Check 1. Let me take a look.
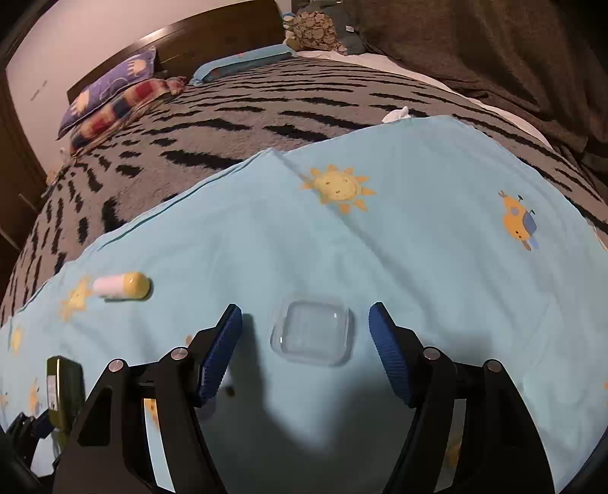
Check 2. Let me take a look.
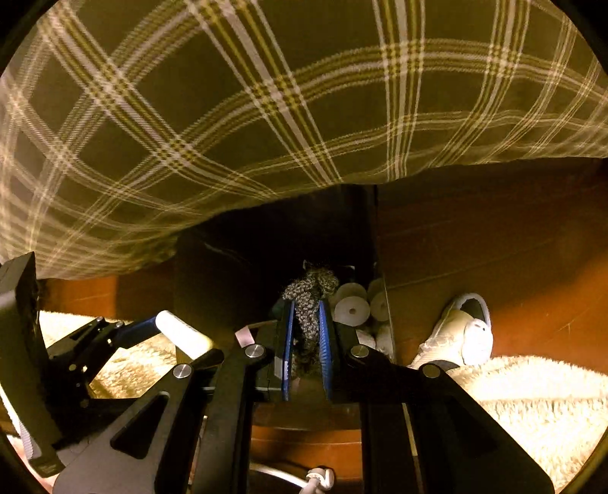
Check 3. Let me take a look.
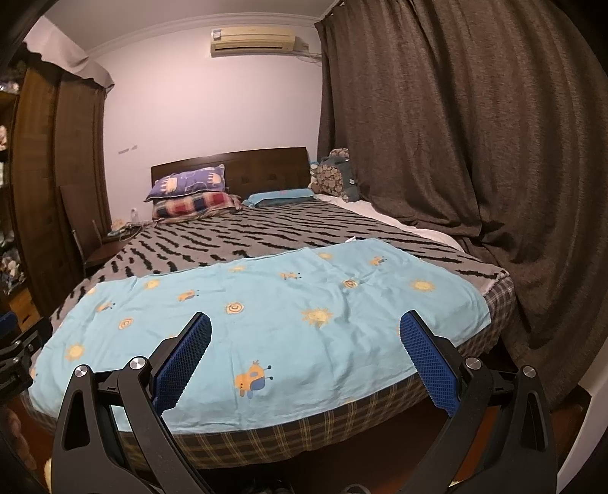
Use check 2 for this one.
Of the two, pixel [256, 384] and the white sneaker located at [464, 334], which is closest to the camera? Pixel [256, 384]
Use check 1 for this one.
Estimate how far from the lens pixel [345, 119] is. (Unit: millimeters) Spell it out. Two hundred eighty-five millimetres
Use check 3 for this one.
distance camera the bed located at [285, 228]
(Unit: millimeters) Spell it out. One thousand one hundred forty-one millimetres
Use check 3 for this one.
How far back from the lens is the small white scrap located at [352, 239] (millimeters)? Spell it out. Eight hundred eighty-five millimetres
